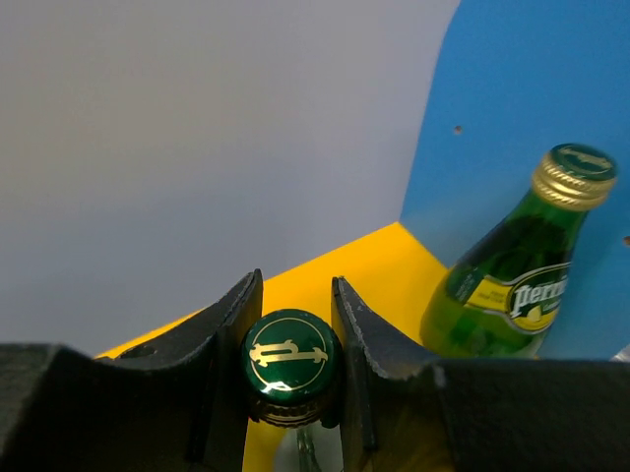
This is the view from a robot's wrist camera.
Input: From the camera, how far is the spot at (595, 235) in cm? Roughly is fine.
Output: 22
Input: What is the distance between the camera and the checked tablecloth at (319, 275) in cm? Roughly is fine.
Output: Not in frame.
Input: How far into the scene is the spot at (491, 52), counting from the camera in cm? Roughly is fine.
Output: 23
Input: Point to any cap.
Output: (291, 355)
